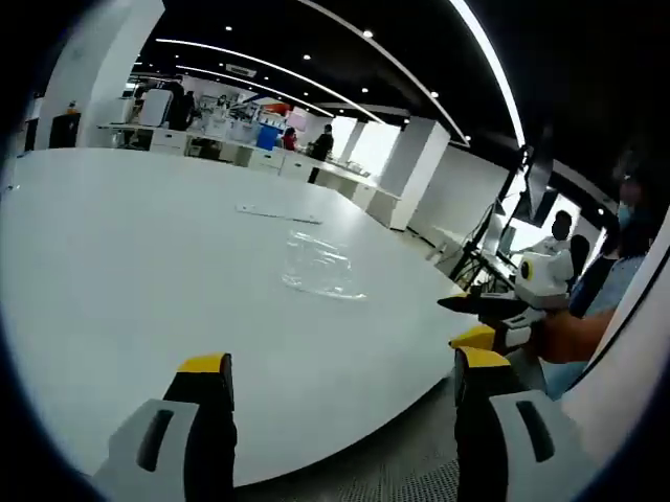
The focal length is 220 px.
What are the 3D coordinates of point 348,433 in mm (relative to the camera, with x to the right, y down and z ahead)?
(8, 200, 182)

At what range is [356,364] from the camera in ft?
0.93

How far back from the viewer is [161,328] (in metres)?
0.19

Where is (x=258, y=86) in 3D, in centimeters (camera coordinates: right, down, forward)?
(-247.7, -491.8, 490.7)

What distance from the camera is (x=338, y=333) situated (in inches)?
12.96

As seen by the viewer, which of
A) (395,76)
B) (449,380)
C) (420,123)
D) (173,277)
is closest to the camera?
(173,277)

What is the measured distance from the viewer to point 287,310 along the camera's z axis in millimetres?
325

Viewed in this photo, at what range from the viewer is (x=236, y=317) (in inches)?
10.50

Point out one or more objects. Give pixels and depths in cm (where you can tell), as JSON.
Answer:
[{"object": "clear plastic zip bag", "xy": [319, 267]}, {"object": "white counter", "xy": [126, 261]}, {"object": "thin strip", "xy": [277, 213], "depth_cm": 65.1}]

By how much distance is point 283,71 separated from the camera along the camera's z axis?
4220 millimetres

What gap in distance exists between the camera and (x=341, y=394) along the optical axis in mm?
229

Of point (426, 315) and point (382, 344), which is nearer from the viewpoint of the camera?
point (382, 344)

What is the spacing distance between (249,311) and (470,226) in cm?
476.4

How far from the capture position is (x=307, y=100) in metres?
5.48

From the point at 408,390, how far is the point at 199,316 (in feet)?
1.01

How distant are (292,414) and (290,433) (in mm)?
24

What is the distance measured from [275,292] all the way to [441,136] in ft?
15.69

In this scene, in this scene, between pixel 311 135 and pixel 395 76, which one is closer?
pixel 395 76
